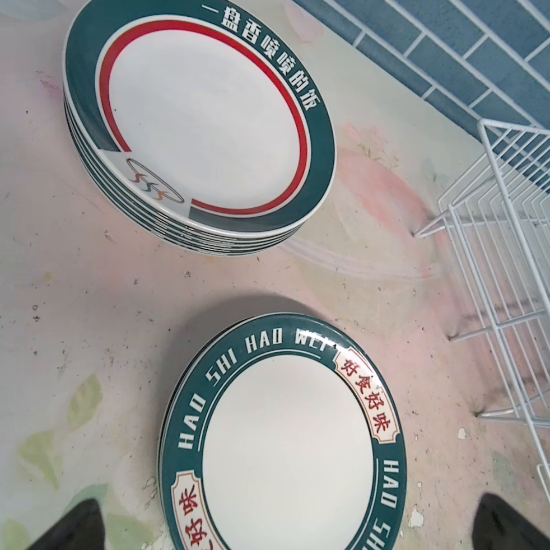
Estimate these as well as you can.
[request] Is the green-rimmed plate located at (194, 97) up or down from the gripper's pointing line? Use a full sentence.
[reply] To aim directly at the green-rimmed plate located at (194, 97), the end effector must shift, in its own frame, up.
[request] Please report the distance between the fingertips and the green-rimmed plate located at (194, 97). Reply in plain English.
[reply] Straight-line range from the fingertips to the green-rimmed plate located at (194, 97): 29.1 cm.
